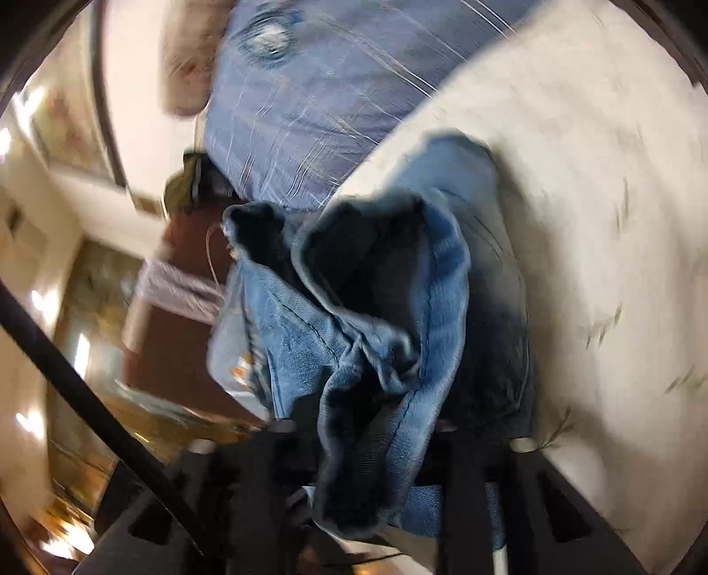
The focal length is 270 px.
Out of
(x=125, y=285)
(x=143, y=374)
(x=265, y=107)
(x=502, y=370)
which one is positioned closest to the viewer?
(x=502, y=370)

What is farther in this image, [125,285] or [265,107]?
[125,285]

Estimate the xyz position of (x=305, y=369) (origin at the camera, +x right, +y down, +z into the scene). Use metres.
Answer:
(-0.021, 0.027, 0.108)

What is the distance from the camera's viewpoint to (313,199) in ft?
1.957

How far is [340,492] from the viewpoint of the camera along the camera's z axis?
2.88 inches

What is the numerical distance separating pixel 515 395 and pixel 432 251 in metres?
0.076

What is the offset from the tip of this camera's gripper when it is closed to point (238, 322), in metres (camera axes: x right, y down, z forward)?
(-0.292, 0.007, 0.496)

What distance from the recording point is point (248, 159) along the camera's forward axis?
589 mm

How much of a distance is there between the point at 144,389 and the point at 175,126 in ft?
3.529

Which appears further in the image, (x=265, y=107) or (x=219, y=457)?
(x=265, y=107)

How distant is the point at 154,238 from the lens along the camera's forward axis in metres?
1.790

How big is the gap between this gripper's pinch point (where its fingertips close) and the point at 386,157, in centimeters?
31.7

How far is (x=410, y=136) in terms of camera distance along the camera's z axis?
0.974ft

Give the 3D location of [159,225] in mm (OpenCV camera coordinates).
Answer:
(-1479, -584, 1592)

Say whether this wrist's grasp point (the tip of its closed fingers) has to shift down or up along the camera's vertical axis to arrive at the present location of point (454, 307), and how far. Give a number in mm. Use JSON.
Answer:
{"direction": "up", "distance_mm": 35}

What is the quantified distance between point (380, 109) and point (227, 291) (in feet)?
2.077

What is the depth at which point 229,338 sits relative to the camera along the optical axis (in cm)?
62.5

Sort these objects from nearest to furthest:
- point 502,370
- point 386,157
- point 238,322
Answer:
point 502,370 < point 386,157 < point 238,322

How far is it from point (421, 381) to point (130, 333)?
3.583 ft

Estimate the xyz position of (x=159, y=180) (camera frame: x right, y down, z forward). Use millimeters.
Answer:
(-1118, -694, 1125)

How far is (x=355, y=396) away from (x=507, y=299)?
0.259 feet

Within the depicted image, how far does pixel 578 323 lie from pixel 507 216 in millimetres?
81

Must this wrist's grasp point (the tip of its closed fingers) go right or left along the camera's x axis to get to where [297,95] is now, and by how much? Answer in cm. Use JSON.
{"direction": "left", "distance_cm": 11.2}

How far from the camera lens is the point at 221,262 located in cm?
85.3

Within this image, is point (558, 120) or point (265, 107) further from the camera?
point (265, 107)

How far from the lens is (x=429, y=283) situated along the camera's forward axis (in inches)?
3.95

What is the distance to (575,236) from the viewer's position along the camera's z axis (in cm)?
10.1
